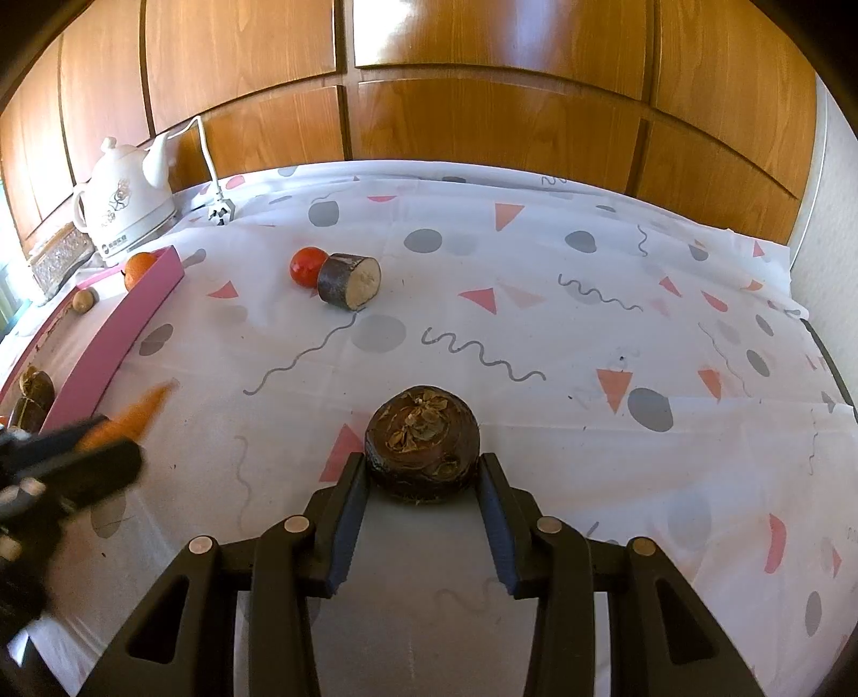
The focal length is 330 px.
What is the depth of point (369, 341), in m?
0.174
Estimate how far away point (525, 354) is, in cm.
16.8
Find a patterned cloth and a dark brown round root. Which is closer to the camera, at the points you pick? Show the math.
Patterned cloth: at (535, 258), depth ≈ 23.7 cm
Dark brown round root: at (422, 442), depth ≈ 10.8 cm
Compare the depths: 10.8 < 23.7
Closer: dark brown round root
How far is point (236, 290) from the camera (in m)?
0.207
